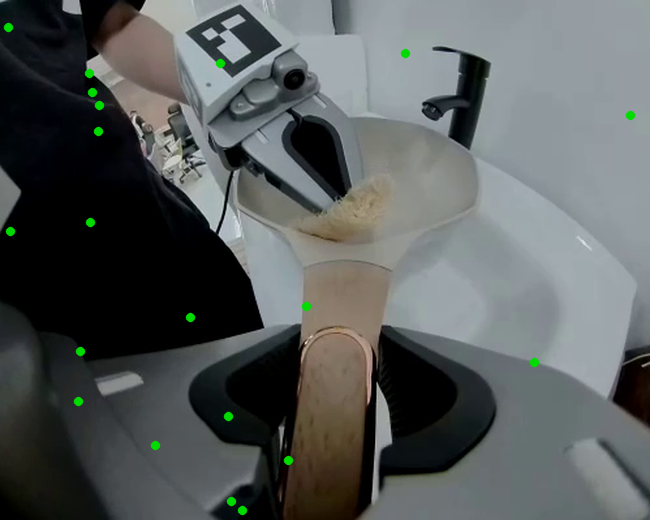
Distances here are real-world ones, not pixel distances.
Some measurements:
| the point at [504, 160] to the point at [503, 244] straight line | 18.9 centimetres |
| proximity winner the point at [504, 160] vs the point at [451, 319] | the point at [451, 319] |
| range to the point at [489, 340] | 15.3 centimetres |
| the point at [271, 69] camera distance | 10.6 centimetres |
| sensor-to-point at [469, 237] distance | 20.7 centimetres |
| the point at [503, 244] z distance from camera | 18.7 centimetres |
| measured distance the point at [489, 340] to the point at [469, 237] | 12.4 centimetres |
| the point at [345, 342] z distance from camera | 8.5 centimetres |
